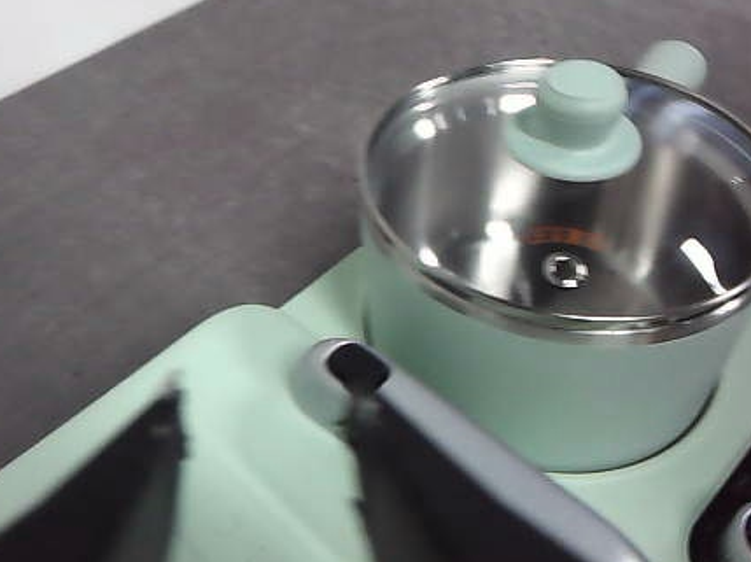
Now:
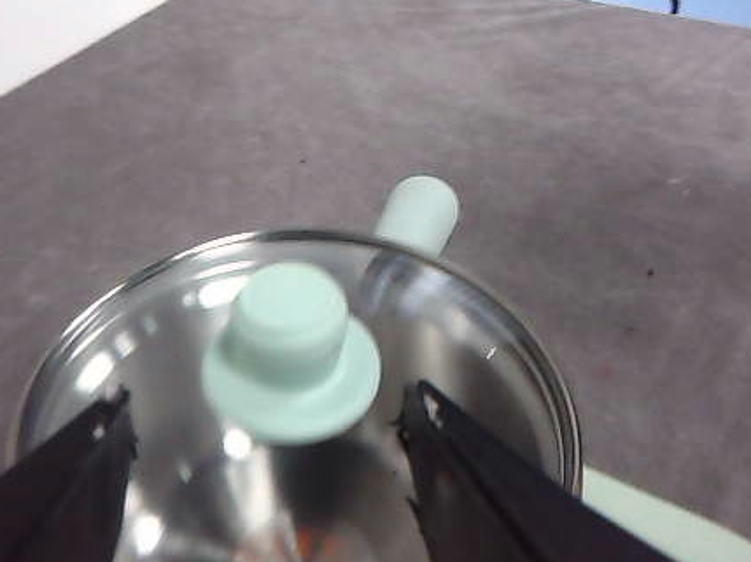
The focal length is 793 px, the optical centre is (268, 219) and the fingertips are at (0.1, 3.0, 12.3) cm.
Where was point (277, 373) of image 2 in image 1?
[563, 135]
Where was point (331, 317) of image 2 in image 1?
[616, 97]
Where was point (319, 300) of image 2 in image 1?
[608, 84]
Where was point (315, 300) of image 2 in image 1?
[606, 83]
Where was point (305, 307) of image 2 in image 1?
[597, 87]
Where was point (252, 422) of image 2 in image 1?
[540, 166]
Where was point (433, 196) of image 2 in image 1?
[683, 59]
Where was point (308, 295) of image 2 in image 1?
[597, 82]
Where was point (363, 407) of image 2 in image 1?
[624, 168]
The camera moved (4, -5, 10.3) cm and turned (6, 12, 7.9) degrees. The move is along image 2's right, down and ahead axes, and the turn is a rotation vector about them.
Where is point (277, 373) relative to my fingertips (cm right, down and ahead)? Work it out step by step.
In image 1: (563, 135)
Lens distortion: small
Corrected for the turn = (563, 135) rotated by (-6, -12, -7.9) degrees = (376, 194)
Disparity in y = 194 - 373 = -179 px
Pixels from centre = 194 - 219 = -25 px
Depth = (focal length * move down - pixels from centre * move ahead) / disparity = (793 * (-5) - (-25) * 10.3) / (-179) = (-3965 - (-257.5)) / (-179) = -3707.5 / (-179) = 20.7 cm
Right of the camera = (x - centre x) * depth / focal length = (277 - 268) * 20.7 / 793 = 0.2 cm
Down from the camera = (y - centre y) * depth / focal length = (373 - 219) * 20.7 / 793 = 4.0 cm
From the fingertips = (right, down, depth) - fingertips = (0.2, 4.0, 20.7) - (0.1, 3.0, 12.3) = (0.1, 1.0, 8.4) cm
Would the fingertips close on that exact spot? no
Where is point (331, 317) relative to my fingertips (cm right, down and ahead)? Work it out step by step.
In image 1: (616, 97)
Lens distortion: small
Corrected for the turn = (616, 97) rotated by (-6, -12, -7.9) degrees = (417, 154)
Disparity in y = 154 - 317 = -163 px
Pixels from centre = 154 - 219 = -65 px
Depth = (focal length * move down - pixels from centre * move ahead) / disparity = (793 * (-5) - (-65) * 10.3) / (-163) = (-3965 - (-669.5)) / (-163) = -3295.5 / (-163) = 20.2 cm
Right of the camera = (x - centre x) * depth / focal length = (331 - 268) * 20.2 / 793 = 1.6 cm
Down from the camera = (y - centre y) * depth / focal length = (317 - 219) * 20.2 / 793 = 2.5 cm
From the fingertips = (right, down, depth) - fingertips = (1.6, 2.5, 20.2) - (0.1, 3.0, 12.3) = (1.5, -0.5, 7.9) cm
Would the fingertips close on that exact spot? no
